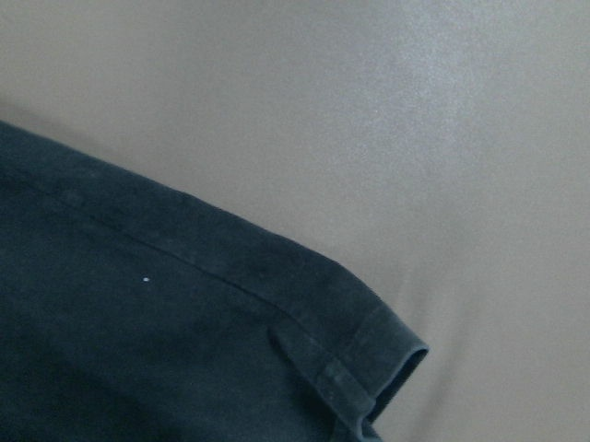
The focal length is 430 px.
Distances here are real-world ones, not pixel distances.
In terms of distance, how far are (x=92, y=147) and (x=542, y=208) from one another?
0.206 meters

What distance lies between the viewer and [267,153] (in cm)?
18.9

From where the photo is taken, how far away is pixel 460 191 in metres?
0.198

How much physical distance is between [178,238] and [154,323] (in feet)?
0.117

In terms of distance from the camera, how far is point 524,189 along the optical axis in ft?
0.659

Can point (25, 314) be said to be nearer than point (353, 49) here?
Yes

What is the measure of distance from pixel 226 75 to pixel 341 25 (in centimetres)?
5.7

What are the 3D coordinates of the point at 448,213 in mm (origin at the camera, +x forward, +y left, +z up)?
(197, -70, 3)

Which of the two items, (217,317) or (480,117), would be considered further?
(480,117)

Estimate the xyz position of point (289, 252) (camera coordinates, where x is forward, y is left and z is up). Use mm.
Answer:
(178, 3, -14)

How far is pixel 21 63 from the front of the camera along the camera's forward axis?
0.586 feet

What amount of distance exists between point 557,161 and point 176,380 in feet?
0.650

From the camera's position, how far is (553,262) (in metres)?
0.202

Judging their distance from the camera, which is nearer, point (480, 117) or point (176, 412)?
point (176, 412)

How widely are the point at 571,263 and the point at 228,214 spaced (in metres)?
0.164

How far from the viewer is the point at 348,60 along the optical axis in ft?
0.631

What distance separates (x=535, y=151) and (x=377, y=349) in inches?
4.75

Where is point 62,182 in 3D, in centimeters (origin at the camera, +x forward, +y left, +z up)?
(17.2, 9.4, 1.5)

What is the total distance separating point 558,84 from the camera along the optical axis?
0.664ft

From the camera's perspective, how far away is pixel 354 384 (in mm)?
170

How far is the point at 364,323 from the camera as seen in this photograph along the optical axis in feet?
0.565
